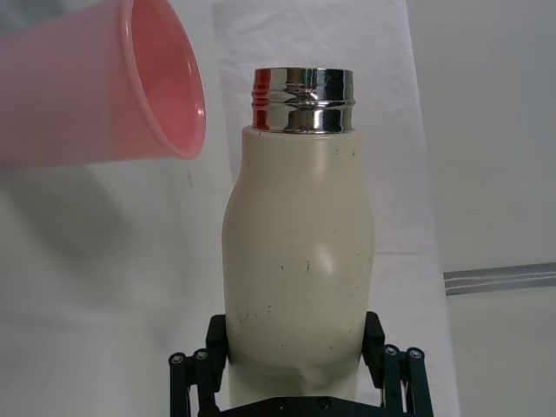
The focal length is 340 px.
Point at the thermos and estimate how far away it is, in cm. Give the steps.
Position in the image: (300, 261)
Opposite edges: (222, 237), (373, 230)
Size in the image = √((373 - 222)² + (237 - 230)²) = 151 px
Actual size ≈ 6.3 cm
Depth = focal length · actual size / size in the image = 340 · 6.3 / 151 = 14.2 cm
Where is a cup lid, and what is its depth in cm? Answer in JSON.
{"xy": [104, 96], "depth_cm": 11.7}
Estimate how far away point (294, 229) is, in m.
0.128
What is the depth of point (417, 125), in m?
0.546
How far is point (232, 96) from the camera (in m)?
0.589
